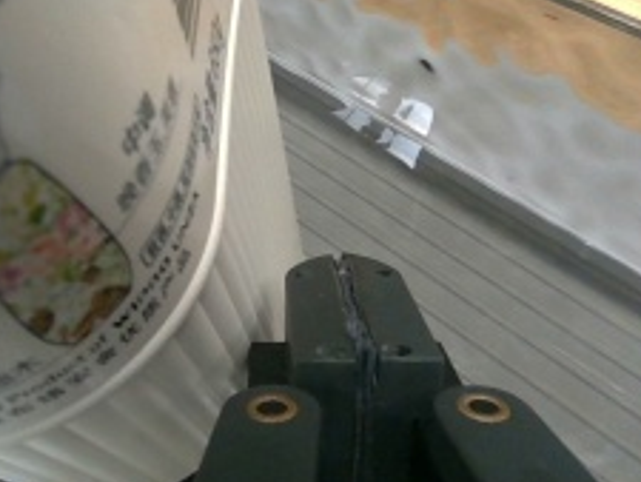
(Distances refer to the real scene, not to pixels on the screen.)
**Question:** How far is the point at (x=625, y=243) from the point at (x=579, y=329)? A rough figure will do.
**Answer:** approx. 3 centimetres

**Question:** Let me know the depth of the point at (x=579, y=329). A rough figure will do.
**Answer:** approx. 18 centimetres

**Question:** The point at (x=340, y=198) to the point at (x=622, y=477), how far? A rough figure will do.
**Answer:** approx. 12 centimetres

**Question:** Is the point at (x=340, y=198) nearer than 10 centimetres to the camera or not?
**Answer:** no

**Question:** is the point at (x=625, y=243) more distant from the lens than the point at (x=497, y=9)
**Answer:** yes

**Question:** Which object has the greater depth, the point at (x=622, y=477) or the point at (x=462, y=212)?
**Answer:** the point at (x=462, y=212)

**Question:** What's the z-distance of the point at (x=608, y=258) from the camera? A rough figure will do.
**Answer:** approx. 19 centimetres

